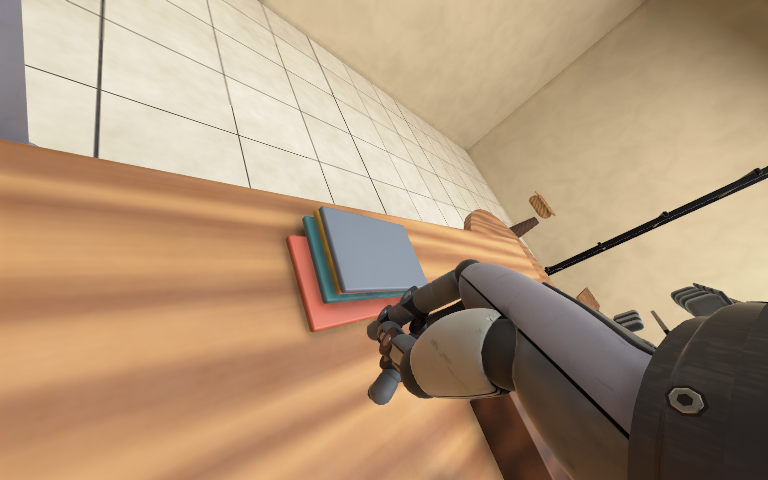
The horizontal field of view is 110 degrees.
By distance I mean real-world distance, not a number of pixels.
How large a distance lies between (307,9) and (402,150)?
166.4 cm

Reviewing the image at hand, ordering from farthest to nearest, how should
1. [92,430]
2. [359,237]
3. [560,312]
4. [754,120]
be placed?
[754,120]
[359,237]
[92,430]
[560,312]

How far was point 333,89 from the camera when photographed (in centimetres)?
262.1

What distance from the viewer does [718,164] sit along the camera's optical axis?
364.1 centimetres

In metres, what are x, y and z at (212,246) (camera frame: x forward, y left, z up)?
(0.199, 0.127, -0.005)

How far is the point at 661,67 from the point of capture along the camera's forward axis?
4.050 metres

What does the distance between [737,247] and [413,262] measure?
5.558 m

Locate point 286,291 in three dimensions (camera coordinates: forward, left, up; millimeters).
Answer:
(221, 80, -42)

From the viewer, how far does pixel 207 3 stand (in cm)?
187.7

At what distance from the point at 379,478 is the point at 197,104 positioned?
65.86 inches

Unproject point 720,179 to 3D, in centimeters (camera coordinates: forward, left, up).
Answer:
(362.3, -452.5, 81.4)

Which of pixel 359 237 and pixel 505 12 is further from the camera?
pixel 505 12

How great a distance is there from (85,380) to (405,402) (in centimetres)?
21.4

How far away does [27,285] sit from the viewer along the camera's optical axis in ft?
0.422

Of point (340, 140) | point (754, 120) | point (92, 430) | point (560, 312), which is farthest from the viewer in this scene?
point (754, 120)

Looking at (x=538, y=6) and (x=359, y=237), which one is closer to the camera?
(x=359, y=237)

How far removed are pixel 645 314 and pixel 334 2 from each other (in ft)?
18.984

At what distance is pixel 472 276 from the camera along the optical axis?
0.102 meters

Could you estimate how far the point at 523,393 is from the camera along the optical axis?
0.061 metres

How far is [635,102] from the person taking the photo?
4.219 metres

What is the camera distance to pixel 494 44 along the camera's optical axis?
152.54 inches

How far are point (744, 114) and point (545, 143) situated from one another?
89.33 inches

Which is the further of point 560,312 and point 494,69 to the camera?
point 494,69
